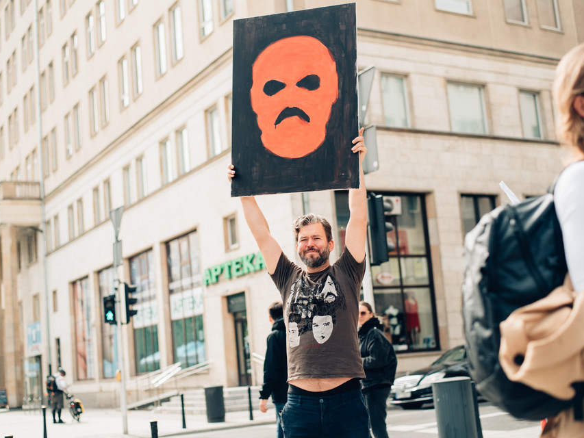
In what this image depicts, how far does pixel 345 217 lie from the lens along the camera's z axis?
22.5 m

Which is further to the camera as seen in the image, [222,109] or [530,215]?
[222,109]

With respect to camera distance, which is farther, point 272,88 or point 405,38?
point 405,38

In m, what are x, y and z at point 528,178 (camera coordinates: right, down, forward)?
(7.51, -1.27, 25.31)

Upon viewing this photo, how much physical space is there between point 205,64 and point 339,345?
2243 cm

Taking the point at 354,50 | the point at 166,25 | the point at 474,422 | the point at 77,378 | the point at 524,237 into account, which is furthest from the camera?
the point at 77,378

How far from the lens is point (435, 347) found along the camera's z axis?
74.8 ft

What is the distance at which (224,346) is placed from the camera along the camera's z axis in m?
24.3

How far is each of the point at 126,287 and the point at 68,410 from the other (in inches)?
746

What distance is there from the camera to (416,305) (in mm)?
22843

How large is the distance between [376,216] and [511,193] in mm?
7071

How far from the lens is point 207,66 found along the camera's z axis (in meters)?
24.9

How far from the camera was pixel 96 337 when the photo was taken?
3412cm

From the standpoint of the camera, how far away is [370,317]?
8.23 metres

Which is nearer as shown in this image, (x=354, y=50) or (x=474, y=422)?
(x=354, y=50)

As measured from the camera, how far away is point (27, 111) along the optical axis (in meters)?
44.7

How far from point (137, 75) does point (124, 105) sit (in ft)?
5.16

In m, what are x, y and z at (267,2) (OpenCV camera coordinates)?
(-0.69, -6.09, 22.31)

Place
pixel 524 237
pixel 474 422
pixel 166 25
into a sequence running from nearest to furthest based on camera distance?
pixel 524 237 < pixel 474 422 < pixel 166 25

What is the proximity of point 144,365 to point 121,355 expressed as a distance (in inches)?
513

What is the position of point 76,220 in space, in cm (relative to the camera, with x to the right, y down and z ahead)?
(-1009, 8, 3707)

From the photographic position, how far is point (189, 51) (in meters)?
26.4

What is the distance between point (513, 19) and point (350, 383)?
24.9 m
